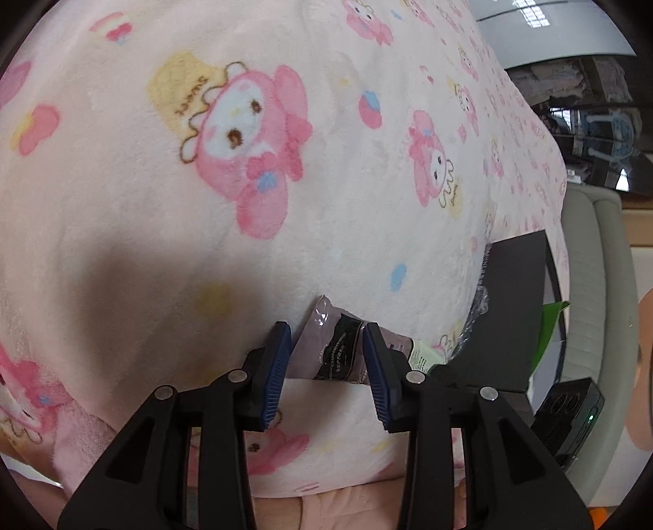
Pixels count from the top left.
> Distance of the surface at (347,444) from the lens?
roughly 14.8 centimeters
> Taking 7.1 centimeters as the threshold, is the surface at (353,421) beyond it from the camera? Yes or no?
yes
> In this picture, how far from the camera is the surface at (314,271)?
roughly 11.9 centimeters
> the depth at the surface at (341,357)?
roughly 12.2 centimeters
